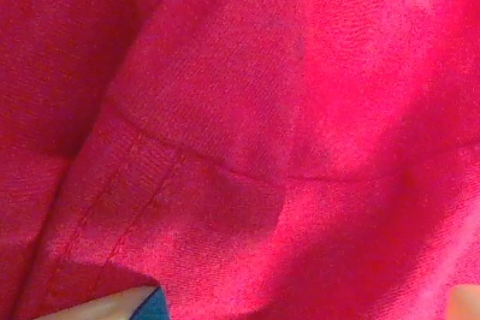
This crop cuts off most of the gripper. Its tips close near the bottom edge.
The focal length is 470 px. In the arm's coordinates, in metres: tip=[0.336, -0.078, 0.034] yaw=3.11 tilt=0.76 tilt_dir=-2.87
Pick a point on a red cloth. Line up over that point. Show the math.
Red cloth: pixel (304, 89)
Spot straight below the gripper: (257, 280)
Offset right in the image ≈ 0.013 m
Offset up in the image ≈ 0.041 m
Image right, in the arm's axes = (cos(yaw), sin(yaw)) = (cos(3.11), sin(3.11)) = (-1.000, 0.032)
Image up, in the arm's axes = (-sin(yaw), cos(yaw)) = (-0.032, -1.000)
Move = offset right × image right + offset up × image up = 0.013 × (-1.000, 0.032) + 0.041 × (-0.032, -1.000) = (-0.014, -0.041) m
Target = tip + move = (0.336, -0.078) + (-0.014, -0.041) = (0.322, -0.119) m
Length of the move = √((-0.014)² + (-0.041)²) = 0.043 m
Lined up before moving (within 0.02 m)? 0.043 ≥ 0.02, so no
